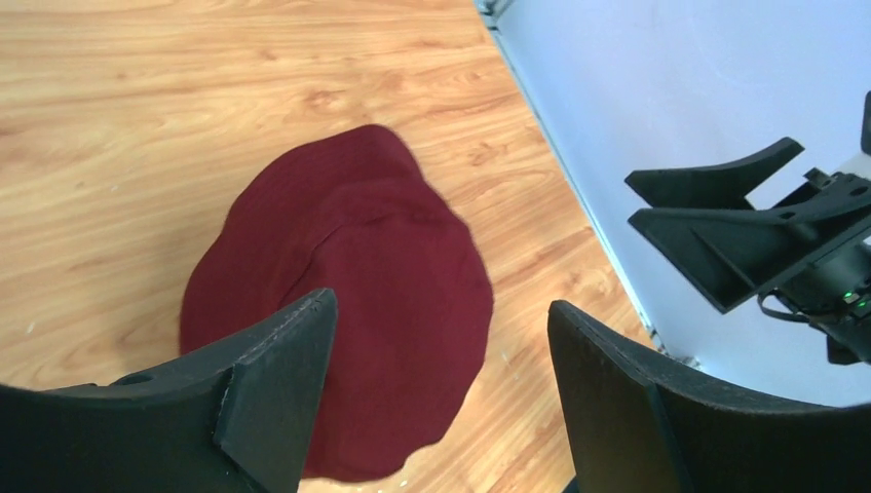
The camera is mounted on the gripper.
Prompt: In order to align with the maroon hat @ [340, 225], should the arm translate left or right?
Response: Left

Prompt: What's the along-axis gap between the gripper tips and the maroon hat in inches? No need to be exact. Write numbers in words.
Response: Three inches

